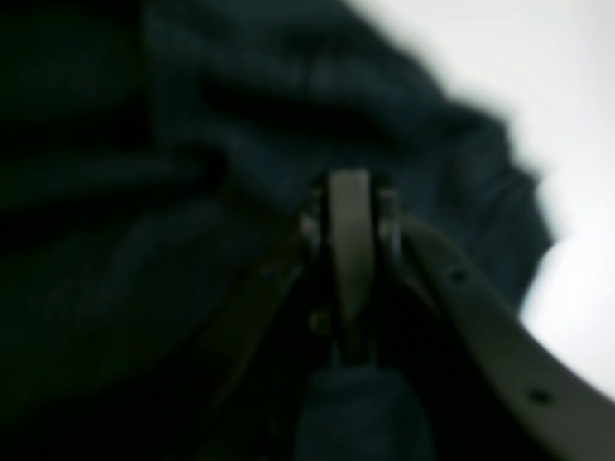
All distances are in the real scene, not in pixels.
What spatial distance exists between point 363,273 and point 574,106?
0.113 meters

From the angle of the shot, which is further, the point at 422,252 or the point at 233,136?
the point at 233,136

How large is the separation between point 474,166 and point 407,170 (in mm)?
21

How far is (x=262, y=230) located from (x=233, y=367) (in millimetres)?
67

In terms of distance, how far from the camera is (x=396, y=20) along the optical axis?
15.3 cm

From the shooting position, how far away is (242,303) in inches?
3.02

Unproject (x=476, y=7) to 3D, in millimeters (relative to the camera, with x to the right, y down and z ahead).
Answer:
(61, -81, 159)

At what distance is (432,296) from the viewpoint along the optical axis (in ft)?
0.250

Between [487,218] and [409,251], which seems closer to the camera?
[409,251]

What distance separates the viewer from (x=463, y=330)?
0.065 m

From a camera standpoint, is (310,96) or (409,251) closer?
(409,251)

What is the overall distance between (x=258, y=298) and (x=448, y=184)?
79 mm

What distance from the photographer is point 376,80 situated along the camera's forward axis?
13.8 centimetres

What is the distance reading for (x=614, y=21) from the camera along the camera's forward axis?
164 mm

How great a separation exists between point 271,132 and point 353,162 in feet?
0.082

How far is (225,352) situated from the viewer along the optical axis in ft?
0.215

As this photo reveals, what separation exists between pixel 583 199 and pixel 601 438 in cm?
11.7

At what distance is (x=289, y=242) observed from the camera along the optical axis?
95 mm

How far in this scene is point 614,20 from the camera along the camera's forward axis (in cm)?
16.4

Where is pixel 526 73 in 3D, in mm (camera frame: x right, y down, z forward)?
(78, -56, 153)

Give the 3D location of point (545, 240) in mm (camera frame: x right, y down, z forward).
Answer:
(75, 3, 134)
